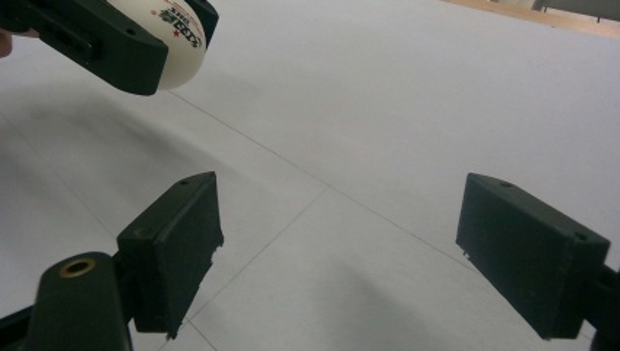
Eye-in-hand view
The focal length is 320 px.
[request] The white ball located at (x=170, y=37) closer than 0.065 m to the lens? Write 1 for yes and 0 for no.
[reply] 0
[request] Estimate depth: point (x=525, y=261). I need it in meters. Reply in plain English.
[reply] It's about 0.07 m away.
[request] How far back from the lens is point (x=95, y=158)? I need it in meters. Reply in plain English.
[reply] It's about 0.19 m away.
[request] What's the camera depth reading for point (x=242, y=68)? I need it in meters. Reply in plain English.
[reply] Looks like 0.26 m.
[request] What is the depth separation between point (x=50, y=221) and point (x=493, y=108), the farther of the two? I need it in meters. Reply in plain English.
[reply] 0.06 m, approximately.
